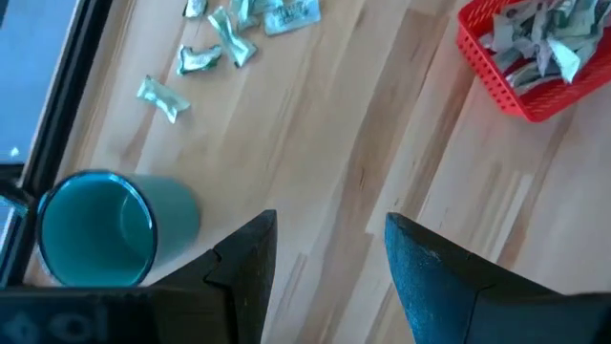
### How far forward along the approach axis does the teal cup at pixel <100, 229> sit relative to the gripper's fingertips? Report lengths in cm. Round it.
18 cm

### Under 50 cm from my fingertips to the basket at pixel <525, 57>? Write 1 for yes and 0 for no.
1

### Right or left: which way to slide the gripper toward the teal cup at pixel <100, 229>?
Left

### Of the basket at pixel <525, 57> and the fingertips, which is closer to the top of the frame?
The basket at pixel <525, 57>

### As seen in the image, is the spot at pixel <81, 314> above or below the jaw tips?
Below

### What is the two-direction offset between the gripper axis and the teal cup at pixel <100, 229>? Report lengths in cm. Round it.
23 cm left; 11 cm down

